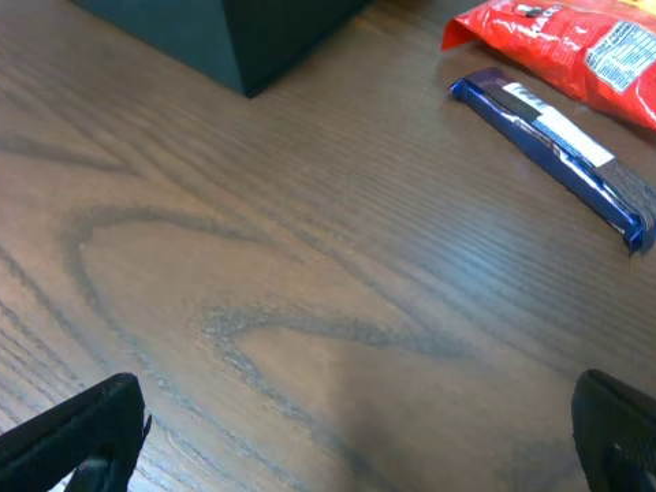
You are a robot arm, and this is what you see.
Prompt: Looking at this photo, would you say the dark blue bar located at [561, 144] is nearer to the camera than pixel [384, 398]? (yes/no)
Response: No.

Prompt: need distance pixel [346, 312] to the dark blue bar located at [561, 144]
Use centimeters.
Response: 14.2 cm.

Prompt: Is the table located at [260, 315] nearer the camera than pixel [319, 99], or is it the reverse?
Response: The table located at [260, 315].

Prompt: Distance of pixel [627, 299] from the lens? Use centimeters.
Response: 19.9 cm.

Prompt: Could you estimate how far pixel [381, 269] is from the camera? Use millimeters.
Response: 212 mm.

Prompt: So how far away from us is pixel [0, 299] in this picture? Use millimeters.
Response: 212 mm.

